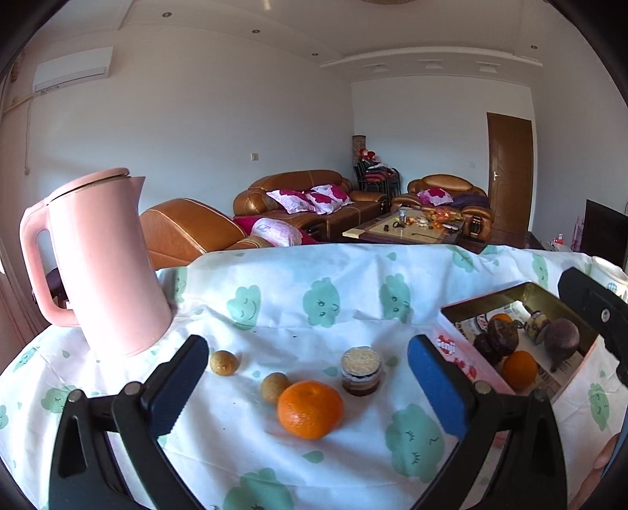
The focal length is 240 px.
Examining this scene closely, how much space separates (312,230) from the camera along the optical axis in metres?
2.157

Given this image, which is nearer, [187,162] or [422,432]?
[422,432]

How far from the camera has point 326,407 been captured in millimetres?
141

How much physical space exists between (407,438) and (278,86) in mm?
3593

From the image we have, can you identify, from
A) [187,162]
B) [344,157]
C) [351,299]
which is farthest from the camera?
[344,157]

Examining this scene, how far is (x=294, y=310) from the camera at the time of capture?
0.287 meters

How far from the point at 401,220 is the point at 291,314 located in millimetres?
1815

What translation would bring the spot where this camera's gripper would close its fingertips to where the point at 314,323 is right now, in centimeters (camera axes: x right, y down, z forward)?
(0.9, 2.9, 14.1)

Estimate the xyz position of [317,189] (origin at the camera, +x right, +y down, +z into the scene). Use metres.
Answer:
(0.131, -0.990, 2.897)

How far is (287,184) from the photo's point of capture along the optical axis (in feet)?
8.926

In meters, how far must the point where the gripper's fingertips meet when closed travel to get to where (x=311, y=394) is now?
0.055

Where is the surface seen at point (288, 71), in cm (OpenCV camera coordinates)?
(-26.7, -282.3, 259.2)

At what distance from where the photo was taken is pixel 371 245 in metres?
0.314

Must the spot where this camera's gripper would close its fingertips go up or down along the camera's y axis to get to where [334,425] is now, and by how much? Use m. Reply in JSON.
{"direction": "down", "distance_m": 0.073}

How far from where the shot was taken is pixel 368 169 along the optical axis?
149.49 inches

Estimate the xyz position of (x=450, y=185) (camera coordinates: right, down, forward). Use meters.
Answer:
(2.286, -1.318, 3.157)

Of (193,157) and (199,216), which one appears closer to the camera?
(199,216)

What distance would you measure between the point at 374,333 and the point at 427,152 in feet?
14.440

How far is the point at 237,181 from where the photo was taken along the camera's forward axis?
251.0 cm

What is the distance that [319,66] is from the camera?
3006mm

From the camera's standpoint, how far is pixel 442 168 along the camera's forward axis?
343.6 centimetres

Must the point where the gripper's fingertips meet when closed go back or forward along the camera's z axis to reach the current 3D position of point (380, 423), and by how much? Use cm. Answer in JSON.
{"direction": "forward", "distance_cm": 2.0}

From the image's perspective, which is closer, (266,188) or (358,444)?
(358,444)

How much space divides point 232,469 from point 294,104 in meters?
3.705

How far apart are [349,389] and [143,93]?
2612 mm

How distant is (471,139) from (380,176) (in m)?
1.867

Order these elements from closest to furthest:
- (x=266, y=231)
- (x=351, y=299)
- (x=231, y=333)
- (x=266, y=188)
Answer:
(x=231, y=333) → (x=351, y=299) → (x=266, y=231) → (x=266, y=188)
